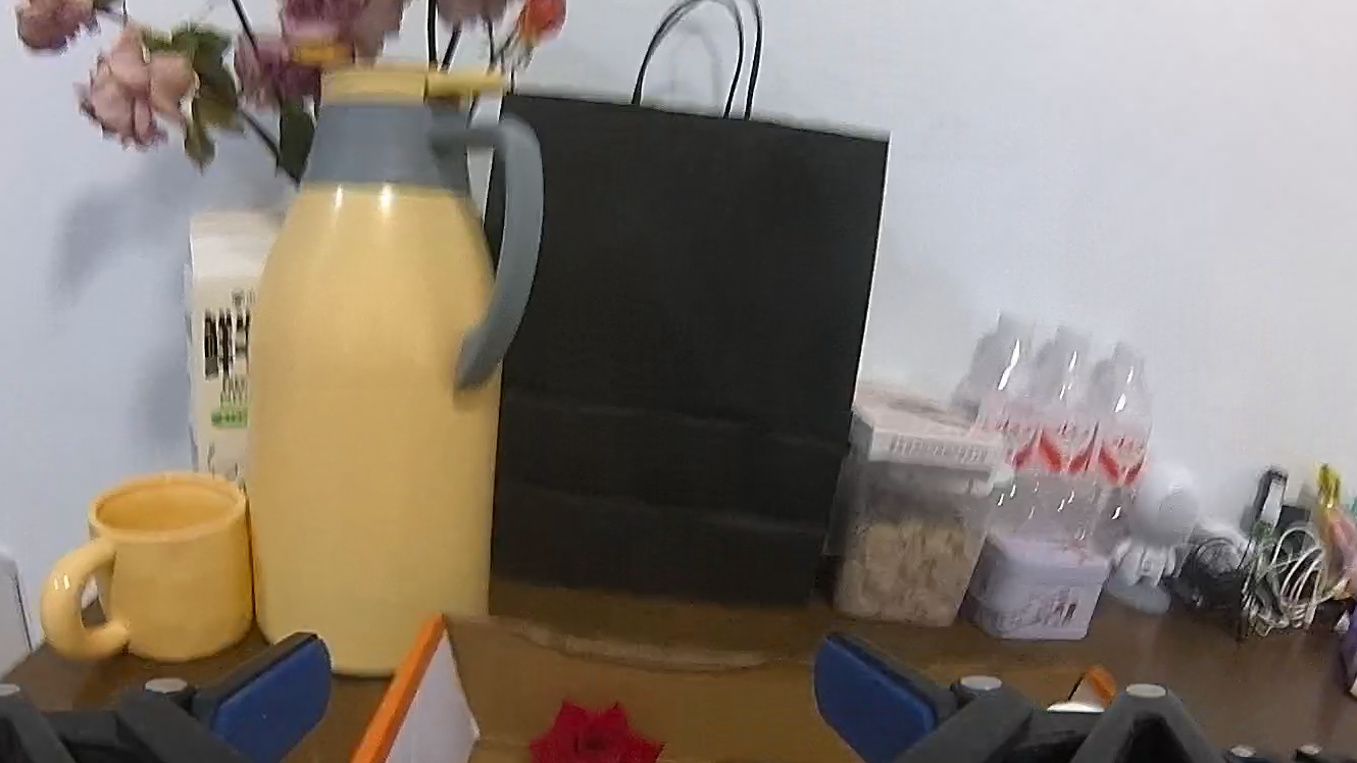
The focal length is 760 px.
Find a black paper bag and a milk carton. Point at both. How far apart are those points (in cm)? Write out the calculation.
Black paper bag: at (681, 351), depth ≈ 48.7 cm
Milk carton: at (221, 341), depth ≈ 43.2 cm
Difference in the image plane ≈ 28.6 cm
Depth difference = 48.7 - 43.2 = 5.5 cm
Total distance = sqrt(difference in the image plane^2 + depth difference^2) = sqrt(28.6^2 + 5.5^2) = 29.1 cm
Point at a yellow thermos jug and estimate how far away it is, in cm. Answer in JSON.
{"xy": [374, 422], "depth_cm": 35.6}
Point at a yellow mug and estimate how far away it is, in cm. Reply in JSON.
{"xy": [165, 575], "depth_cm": 35.7}
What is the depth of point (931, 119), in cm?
52.4
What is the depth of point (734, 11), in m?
0.514
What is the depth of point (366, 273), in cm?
34.2
